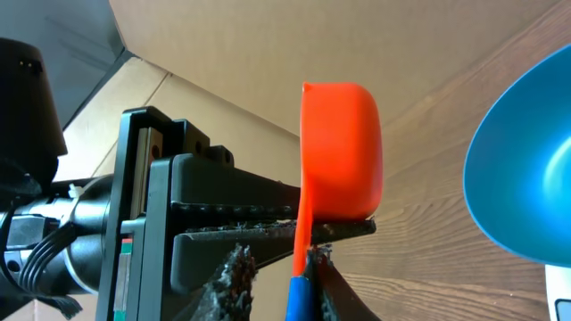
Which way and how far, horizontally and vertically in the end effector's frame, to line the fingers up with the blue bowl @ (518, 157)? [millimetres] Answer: In the tool frame, pointing the fingers straight at the blue bowl @ (518, 157) calls for a shift of 216 mm right and 37 mm down.
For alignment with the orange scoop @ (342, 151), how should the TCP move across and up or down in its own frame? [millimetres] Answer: To center the orange scoop @ (342, 151) on the tool axis, the gripper moves 20 mm right and 32 mm up.
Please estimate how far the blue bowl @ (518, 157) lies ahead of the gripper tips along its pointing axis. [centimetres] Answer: 17.1 cm more.
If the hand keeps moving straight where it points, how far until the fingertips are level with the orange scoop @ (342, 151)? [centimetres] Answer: 2.0 cm more.
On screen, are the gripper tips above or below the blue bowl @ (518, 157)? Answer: In the image, the gripper tips are below the blue bowl @ (518, 157).
